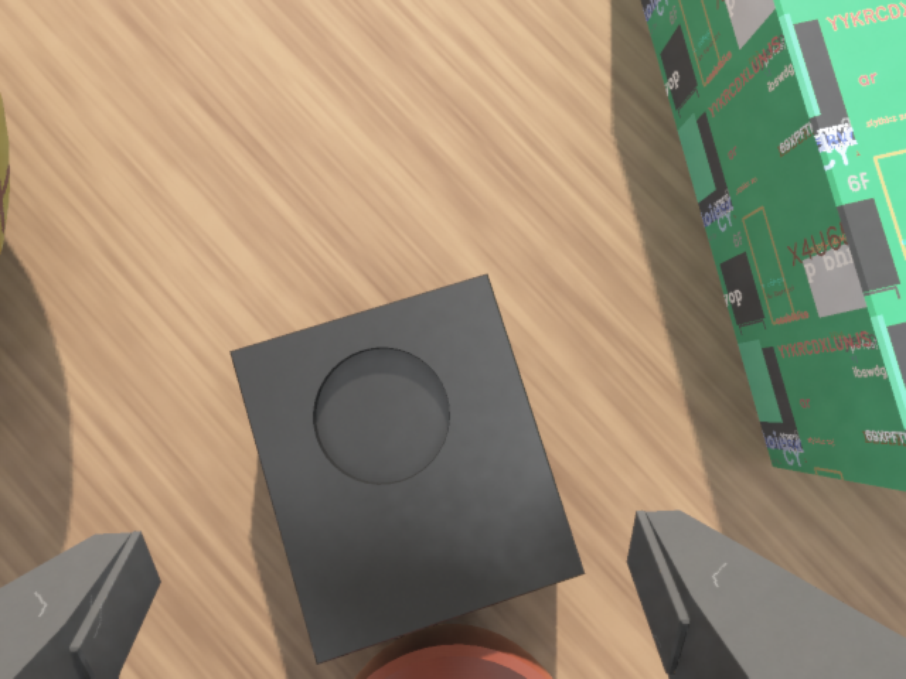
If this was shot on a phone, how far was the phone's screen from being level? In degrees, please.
6
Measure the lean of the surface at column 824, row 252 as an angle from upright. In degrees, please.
0
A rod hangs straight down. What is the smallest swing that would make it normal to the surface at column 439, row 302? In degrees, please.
0
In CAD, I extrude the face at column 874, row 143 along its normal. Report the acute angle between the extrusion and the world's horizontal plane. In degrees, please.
90
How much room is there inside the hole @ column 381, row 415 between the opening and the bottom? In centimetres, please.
0.4
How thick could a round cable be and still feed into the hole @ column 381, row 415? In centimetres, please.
3.2
